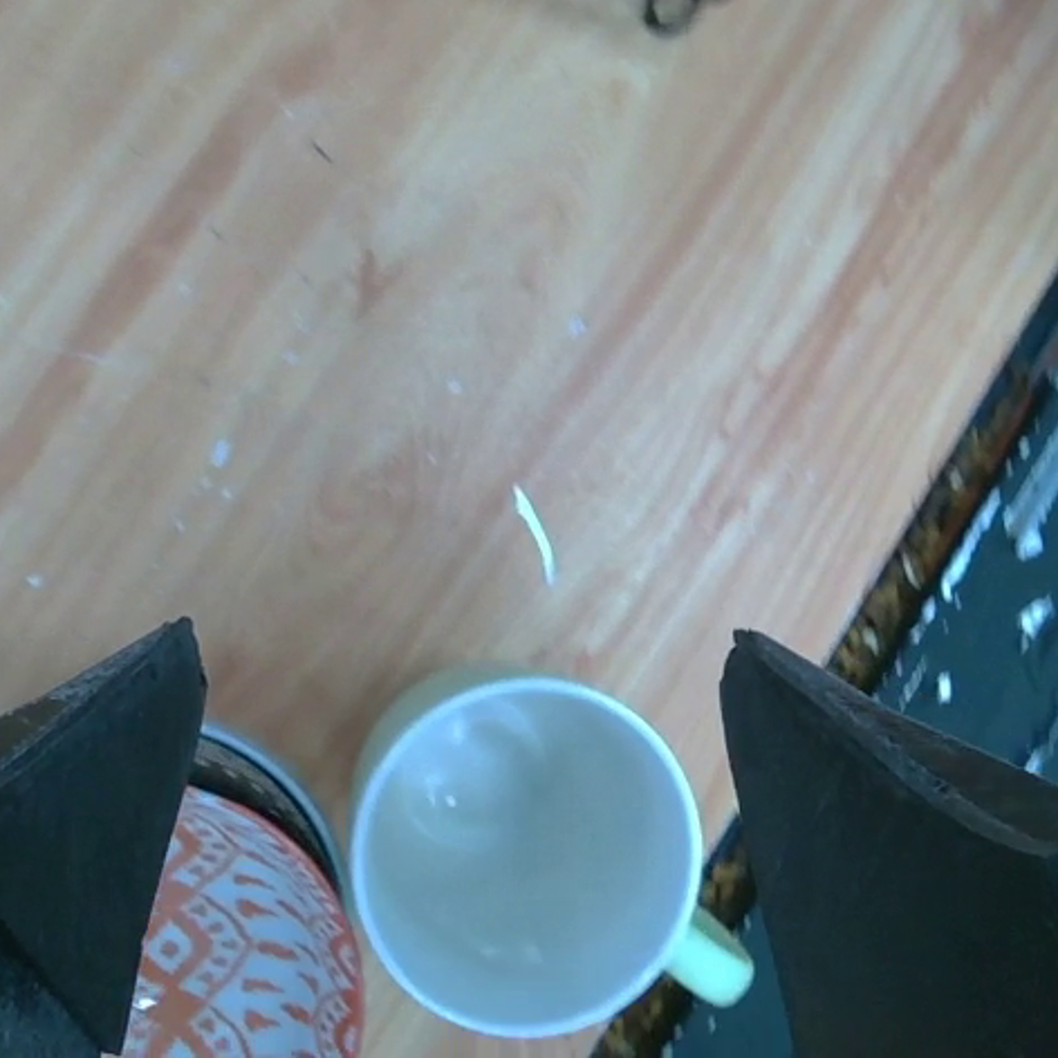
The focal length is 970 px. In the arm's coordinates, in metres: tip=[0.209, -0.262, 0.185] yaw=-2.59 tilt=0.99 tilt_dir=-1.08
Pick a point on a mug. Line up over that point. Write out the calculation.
Mug: pixel (527, 832)
Going straight down, the gripper lands at: (409, 630)
Gap right in the picture ≈ 0.037 m
Gap up in the picture ≈ -0.060 m
Picture right, in the arm's axes = (cos(yaw), sin(yaw)) = (cos(-2.59), sin(-2.59)) = (-0.852, -0.524)
Picture up, in the arm's axes = (-sin(yaw), cos(yaw)) = (0.524, -0.852)
Move = gap right × picture right + gap up × picture up = 0.037 × (-0.852, -0.524) + (-0.060) × (0.524, -0.852) = (-0.063, 0.032) m
Target = tip + move = (0.209, -0.262) + (-0.063, 0.032) = (0.146, -0.230) m
Distance to move = √((-0.063)² + 0.032²) = 0.071 m
Lined up before the move (within 0.02 m)? 0.071 ≥ 0.02, so no
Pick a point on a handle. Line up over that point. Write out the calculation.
Handle: pixel (713, 967)
Going straight down, the gripper lands at: (409, 630)
Gap right in the picture ≈ 0.073 m
Gap up in the picture ≈ -0.081 m
Picture right, in the arm's axes = (cos(yaw), sin(yaw)) = (cos(-2.59), sin(-2.59)) = (-0.852, -0.524)
Picture up, in the arm's axes = (-sin(yaw), cos(yaw)) = (0.524, -0.852)
Move = gap right × picture right + gap up × picture up = 0.073 × (-0.852, -0.524) + (-0.081) × (0.524, -0.852) = (-0.105, 0.031) m
Target = tip + move = (0.209, -0.262) + (-0.105, 0.031) = (0.104, -0.231) m
Distance to move = √((-0.105)² + 0.031²) = 0.109 m
Lined up before the move (within 0.02 m)? 0.109 ≥ 0.02, so no
